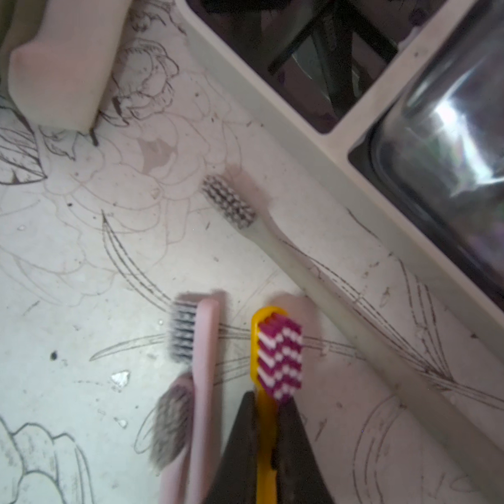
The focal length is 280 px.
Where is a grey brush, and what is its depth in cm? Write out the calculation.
Position in the image: (177, 401)
Opposite edges: (154, 418), (191, 422)
Size in pixels = √((191 − 154)² + (422 − 418)²) = 37 px
Physical size ≈ 1.2 cm
Distance from the camera = focal length × physical size / size in pixels = 280 × 1.2 / 37 = 9.1 cm
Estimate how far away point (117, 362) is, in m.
0.100
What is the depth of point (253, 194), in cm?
10.1
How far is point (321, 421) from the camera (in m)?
0.098
